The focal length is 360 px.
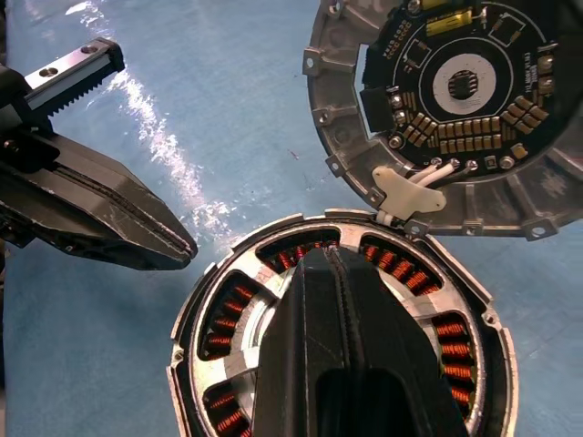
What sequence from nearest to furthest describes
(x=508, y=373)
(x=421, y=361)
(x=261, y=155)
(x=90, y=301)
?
(x=421, y=361) < (x=508, y=373) < (x=90, y=301) < (x=261, y=155)

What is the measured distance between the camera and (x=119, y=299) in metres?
0.171

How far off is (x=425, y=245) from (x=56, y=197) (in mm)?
127

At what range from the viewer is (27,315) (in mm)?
176

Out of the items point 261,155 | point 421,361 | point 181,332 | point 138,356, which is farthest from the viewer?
point 261,155

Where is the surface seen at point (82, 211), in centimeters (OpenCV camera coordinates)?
(-6.9, -0.2, 12.1)

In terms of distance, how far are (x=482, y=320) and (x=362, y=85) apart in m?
0.083

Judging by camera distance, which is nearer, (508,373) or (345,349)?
(345,349)

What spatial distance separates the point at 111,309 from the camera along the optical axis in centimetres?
16.9

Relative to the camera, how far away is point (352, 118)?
12.1cm

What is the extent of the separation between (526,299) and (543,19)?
100mm

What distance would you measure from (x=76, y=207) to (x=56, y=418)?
88 mm

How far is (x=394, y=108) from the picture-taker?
116mm

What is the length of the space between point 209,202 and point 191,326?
3.80 inches

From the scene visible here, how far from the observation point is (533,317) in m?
0.134

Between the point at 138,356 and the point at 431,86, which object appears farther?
the point at 138,356

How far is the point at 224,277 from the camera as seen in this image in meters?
0.125

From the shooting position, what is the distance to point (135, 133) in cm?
26.0

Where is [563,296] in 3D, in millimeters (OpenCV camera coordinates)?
(106, 30, 136)

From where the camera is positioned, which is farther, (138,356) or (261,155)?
(261,155)

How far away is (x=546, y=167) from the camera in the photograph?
0.097 meters

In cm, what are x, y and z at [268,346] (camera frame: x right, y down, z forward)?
(-0.4, 2.5, 7.0)
